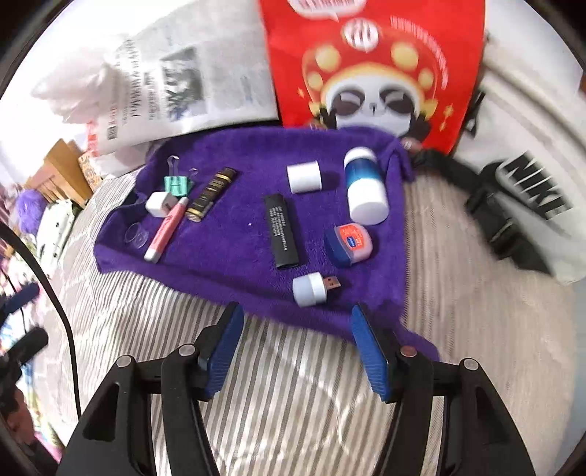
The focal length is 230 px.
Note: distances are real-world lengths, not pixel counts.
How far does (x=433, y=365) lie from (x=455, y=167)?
24.6 cm

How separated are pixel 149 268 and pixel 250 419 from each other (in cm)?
15.7

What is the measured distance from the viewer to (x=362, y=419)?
0.128 metres

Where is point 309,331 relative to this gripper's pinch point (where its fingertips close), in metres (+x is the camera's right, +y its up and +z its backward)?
(0.008, -0.029, -0.039)

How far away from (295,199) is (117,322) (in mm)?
253

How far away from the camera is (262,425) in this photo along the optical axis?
13.3cm

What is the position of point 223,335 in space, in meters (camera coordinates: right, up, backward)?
(-0.030, -0.036, -0.084)

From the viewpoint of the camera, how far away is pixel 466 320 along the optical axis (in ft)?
0.495

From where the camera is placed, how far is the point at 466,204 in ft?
0.664

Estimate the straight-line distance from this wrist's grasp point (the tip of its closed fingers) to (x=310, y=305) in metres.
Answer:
0.037

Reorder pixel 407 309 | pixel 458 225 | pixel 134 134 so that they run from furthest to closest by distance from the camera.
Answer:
pixel 134 134 → pixel 458 225 → pixel 407 309

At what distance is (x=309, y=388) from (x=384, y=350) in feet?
0.331

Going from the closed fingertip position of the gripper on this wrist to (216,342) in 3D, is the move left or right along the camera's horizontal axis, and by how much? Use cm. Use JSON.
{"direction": "left", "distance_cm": 3.3}

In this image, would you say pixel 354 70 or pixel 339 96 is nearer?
pixel 354 70

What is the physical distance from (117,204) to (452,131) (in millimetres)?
515

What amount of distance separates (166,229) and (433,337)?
11.15 inches

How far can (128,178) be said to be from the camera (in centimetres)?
32.6

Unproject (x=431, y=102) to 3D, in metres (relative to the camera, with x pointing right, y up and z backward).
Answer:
(0.146, 0.159, -0.175)

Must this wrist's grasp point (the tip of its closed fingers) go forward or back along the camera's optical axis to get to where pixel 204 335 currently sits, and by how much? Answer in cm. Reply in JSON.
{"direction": "back", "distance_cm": 4.7}

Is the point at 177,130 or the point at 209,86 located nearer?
the point at 209,86

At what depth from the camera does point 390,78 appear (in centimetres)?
16.9

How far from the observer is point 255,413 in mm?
138

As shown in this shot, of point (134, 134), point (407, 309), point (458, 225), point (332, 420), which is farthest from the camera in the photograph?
point (134, 134)

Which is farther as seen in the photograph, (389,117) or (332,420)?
(389,117)

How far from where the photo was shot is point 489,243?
179mm

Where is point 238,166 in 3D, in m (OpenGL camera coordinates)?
(-0.075, 0.104, -0.268)

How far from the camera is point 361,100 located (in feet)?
0.660
